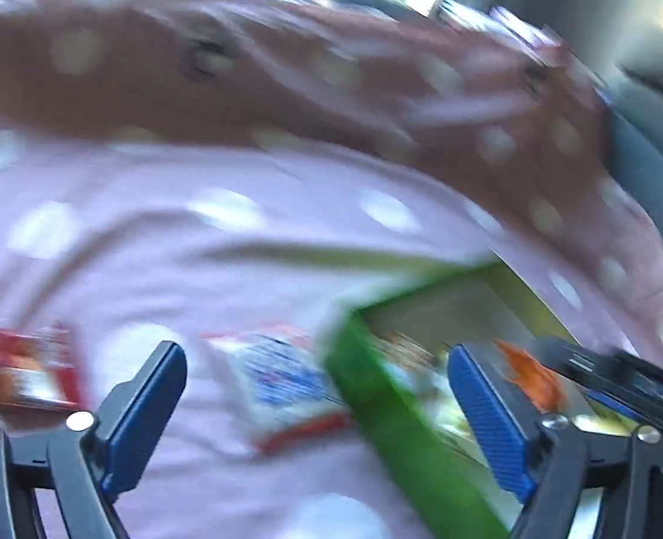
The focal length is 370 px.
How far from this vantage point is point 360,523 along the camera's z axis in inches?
7.74

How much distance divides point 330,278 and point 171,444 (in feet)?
0.678

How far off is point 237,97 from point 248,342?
36.4 cm

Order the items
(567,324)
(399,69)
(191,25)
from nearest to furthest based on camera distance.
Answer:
(191,25) → (567,324) → (399,69)

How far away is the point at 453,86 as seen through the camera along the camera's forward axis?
0.565 m

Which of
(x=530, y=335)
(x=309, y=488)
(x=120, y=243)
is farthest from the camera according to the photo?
(x=530, y=335)

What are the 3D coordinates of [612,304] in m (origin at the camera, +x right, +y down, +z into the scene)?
(0.541, 0.077, 0.548)

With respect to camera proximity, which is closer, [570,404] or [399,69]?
[570,404]

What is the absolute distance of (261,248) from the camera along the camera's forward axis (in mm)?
338

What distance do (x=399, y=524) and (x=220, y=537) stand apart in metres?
0.117

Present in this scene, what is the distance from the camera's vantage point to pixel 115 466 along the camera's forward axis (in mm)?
60

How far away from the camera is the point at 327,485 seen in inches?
8.35

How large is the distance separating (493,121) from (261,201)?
0.449 meters

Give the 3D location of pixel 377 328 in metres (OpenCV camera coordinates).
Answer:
(0.037, 0.048, 0.291)

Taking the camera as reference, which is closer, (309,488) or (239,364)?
(309,488)

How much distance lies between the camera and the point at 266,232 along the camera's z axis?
35.6 cm

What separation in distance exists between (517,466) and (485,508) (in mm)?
132

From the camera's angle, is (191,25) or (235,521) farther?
(191,25)

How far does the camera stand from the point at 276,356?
0.260 metres

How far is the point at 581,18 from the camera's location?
88.0 centimetres

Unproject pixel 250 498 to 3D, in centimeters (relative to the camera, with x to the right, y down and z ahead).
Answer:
(-4.9, 14.3, 19.1)

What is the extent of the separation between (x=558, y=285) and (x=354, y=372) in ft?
1.473

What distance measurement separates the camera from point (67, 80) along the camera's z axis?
1.142ft
